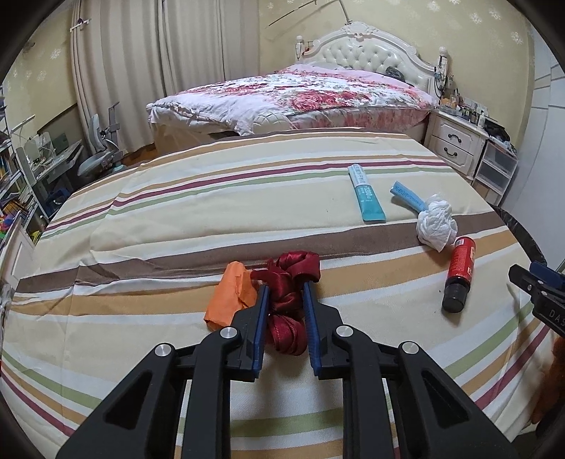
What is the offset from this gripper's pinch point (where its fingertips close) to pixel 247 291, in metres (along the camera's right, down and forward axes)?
(-0.024, 0.000, 0.006)

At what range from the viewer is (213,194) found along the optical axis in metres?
0.235

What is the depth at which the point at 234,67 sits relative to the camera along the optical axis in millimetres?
2206

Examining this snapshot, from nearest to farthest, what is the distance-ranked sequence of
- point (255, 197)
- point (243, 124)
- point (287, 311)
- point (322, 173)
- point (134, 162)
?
1. point (287, 311)
2. point (255, 197)
3. point (322, 173)
4. point (243, 124)
5. point (134, 162)

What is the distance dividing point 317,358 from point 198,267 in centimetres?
13.0

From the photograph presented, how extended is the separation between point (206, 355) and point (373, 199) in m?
0.201

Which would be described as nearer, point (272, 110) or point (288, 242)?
point (288, 242)

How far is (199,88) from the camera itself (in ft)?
4.224

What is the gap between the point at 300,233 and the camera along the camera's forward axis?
18.8 centimetres

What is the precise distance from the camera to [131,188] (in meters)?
0.270

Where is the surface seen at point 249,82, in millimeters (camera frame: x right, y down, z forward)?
(-252, -1082, 1214)

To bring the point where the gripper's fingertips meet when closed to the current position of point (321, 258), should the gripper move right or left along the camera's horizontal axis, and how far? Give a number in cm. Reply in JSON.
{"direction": "right", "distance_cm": 2.8}

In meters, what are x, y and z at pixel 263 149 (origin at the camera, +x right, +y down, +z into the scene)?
(-0.033, -0.134, 0.313)

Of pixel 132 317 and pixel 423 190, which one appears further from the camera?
pixel 423 190

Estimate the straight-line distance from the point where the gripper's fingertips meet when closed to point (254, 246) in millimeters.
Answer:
61

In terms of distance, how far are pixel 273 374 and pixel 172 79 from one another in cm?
287.1

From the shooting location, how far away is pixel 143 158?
204.4 centimetres

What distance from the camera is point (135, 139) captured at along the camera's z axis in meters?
1.950

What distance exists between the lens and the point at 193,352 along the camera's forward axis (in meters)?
0.070

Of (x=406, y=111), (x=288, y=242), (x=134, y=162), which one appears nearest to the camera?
(x=288, y=242)

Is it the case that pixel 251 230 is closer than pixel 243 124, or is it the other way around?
pixel 251 230

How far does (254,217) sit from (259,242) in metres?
0.033

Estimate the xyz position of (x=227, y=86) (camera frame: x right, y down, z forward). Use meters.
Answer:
(-0.365, -0.943, 1.083)

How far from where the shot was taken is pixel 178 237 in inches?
7.52

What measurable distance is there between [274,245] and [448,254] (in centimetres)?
16.4

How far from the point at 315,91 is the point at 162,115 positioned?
103.9 centimetres

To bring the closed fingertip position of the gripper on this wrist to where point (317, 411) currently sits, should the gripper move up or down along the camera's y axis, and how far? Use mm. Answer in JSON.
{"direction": "down", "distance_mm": 64}
